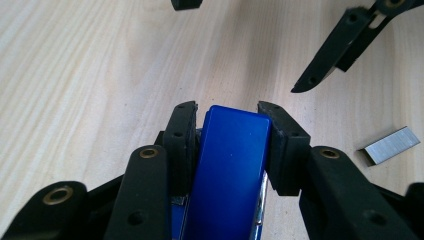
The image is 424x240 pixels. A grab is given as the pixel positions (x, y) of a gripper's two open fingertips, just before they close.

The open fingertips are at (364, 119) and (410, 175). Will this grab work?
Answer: Yes

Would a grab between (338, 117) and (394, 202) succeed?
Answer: Yes

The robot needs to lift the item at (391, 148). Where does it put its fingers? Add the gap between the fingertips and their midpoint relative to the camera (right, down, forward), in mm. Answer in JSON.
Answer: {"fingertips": [[367, 123], [404, 171]], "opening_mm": 36, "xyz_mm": [117, 18, 145]}

